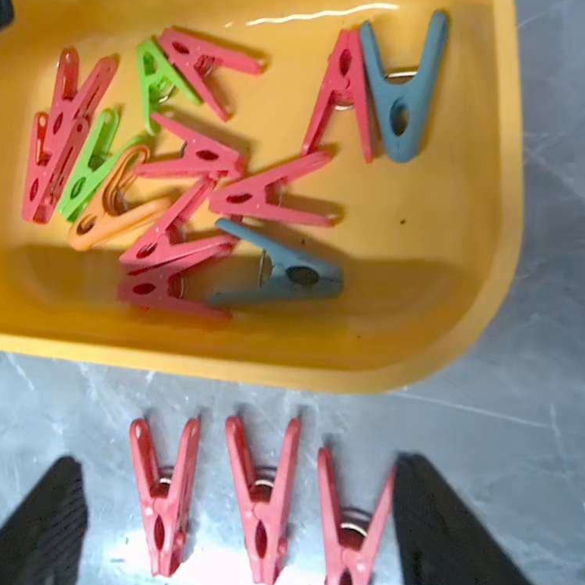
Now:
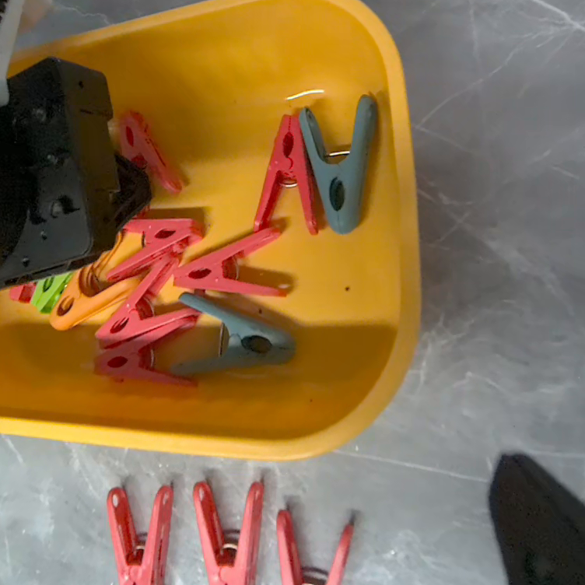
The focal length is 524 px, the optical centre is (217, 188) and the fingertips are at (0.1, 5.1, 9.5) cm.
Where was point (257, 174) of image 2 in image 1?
[306, 94]
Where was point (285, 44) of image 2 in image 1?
out of view
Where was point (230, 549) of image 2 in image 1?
[264, 486]
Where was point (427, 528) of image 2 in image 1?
[481, 472]
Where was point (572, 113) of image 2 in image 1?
out of view
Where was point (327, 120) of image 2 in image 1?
[391, 37]
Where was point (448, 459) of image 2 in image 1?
[507, 402]
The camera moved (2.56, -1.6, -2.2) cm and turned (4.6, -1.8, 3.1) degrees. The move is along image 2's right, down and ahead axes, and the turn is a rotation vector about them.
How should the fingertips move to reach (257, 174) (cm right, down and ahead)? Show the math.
Same point in image 1: (306, 94)
Lens distortion: small
With the camera's turn undone = (306, 94) rotated by (-4.6, 1.8, -3.1) degrees = (318, 131)
Shift in x = 318 - 257 = 61 px
Pixels from centre = 318 - 217 = 101 px
Depth = (focal length * move right - pixels from centre * move ahead) / shift = (524 * 2.56 - 101 * (-2.2)) / 61 = (1341.44 - (-222.2)) / 61 = 1563.64 / 61 = 25.6 cm
Right of the camera = (x - centre x) * depth / focal length = (257 - 217) * 25.6 / 524 = 2.0 cm
Down from the camera = (y - centre y) * depth / focal length = (174 - 188) * 25.6 / 524 = -0.7 cm
From the fingertips = (right, down, depth) - fingertips = (2.0, -0.7, 25.6) - (0.1, 5.1, 9.5) = (1.9, -5.8, 16.1) cm
Between the fingers? no
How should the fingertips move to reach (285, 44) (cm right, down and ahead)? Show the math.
Same point in image 1: out of view, so can't triangulate
Depth: about 22.8 cm
Right of the camera: about 2.9 cm
Down from the camera: about -5.8 cm
From the fingertips = (right, down, depth) - fingertips = (2.9, -5.8, 22.8) - (0.1, 5.1, 9.5) = (2.8, -10.9, 13.3) cm
Between the fingers? no
